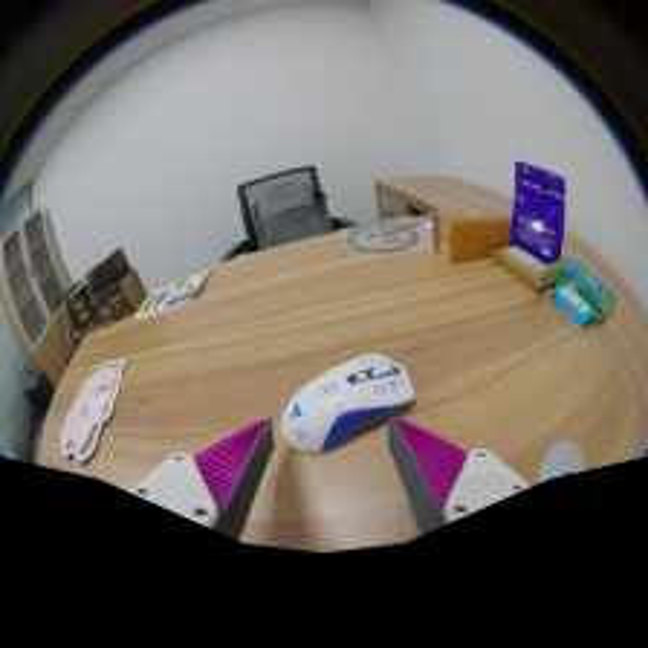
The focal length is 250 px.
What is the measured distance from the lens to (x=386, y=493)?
0.479 ft

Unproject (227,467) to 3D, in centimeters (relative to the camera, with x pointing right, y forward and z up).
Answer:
(-4.5, 9.7, -6.7)

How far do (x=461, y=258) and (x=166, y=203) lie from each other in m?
1.916

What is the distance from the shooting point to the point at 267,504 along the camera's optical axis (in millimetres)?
152

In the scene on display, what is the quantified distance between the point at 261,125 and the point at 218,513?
180.7 centimetres

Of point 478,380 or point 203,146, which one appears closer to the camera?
point 478,380

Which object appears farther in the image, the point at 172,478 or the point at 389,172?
the point at 389,172

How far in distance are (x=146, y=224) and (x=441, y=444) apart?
2.160 meters

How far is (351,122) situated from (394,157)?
0.381 metres

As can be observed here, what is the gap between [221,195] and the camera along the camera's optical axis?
1476 mm

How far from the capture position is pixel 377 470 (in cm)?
16.2

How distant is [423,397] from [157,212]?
2041 millimetres

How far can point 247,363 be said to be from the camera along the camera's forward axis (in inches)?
11.03

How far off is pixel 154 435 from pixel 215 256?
5.757ft

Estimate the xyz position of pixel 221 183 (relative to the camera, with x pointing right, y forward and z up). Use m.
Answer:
(-0.700, 1.425, 0.947)

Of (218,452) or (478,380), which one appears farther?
(478,380)

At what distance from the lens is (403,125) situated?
3.993 feet

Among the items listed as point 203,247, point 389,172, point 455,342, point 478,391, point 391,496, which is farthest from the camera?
point 203,247

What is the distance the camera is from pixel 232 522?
0.226 ft

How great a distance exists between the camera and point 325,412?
0.575 ft

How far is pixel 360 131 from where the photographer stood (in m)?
1.287

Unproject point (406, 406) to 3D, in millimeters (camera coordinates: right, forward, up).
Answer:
(69, 198, -70)

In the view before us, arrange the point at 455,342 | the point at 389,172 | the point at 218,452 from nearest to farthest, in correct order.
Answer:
1. the point at 218,452
2. the point at 455,342
3. the point at 389,172
